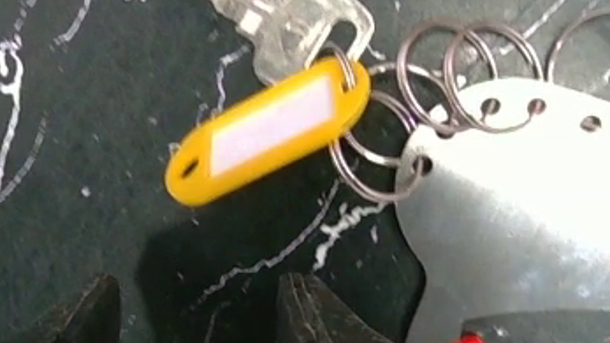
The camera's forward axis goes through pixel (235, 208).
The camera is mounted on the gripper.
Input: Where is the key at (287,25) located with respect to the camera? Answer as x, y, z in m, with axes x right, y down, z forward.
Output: 0.011, -0.039, 0.147
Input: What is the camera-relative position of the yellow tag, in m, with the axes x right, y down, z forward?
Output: 0.015, -0.019, 0.135
